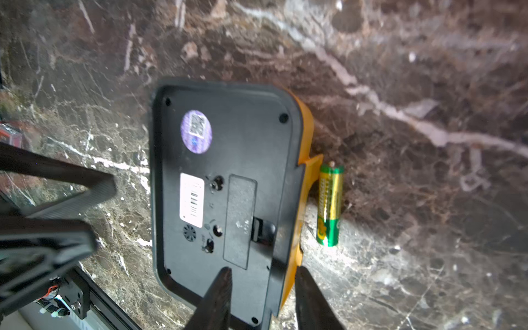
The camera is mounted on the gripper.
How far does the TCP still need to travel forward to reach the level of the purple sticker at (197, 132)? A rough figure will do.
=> 5 cm
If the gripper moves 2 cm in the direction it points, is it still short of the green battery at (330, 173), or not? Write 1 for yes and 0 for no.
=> 1
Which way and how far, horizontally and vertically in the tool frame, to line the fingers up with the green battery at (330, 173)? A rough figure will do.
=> 4 cm right, then 4 cm up
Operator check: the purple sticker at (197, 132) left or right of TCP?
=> left
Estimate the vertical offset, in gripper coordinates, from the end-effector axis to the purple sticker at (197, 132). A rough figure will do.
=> 6 cm up
